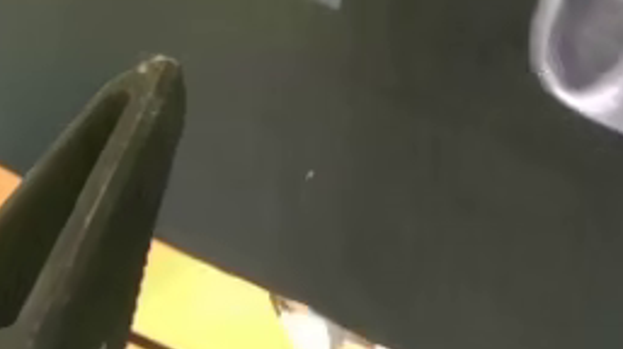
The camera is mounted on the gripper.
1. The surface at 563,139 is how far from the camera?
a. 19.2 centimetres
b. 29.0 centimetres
b
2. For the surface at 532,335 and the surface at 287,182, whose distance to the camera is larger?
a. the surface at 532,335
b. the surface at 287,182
b
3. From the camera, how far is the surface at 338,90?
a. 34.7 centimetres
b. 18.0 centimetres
a
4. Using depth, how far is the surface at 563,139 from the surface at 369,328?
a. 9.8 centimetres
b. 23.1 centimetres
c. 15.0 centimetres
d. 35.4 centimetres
c
